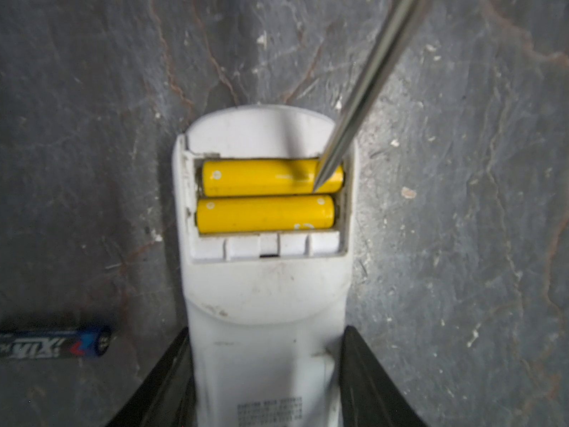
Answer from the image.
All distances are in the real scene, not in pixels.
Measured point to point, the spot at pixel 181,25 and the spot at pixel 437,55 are 9 centimeters apart.
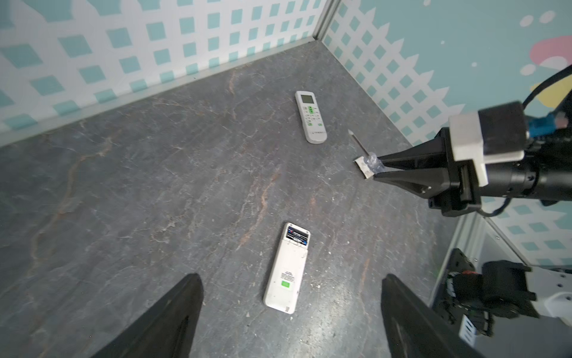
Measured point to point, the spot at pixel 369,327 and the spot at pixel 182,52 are 66 centimeters apart.
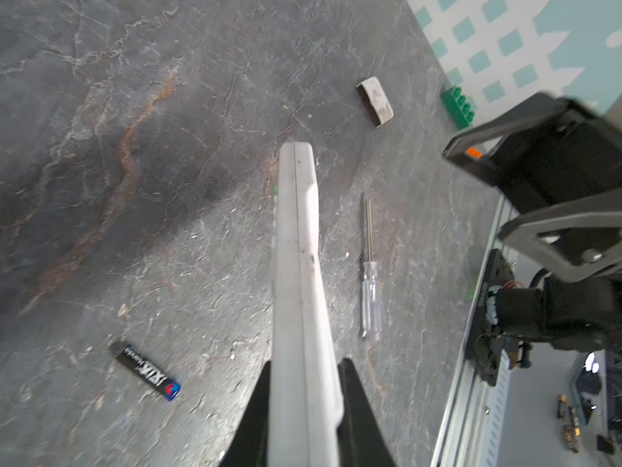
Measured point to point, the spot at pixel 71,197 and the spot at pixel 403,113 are 39 centimeters apart.
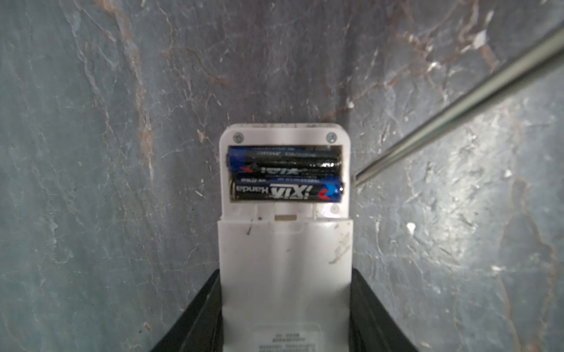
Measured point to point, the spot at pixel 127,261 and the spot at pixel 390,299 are 17 centimeters apart.
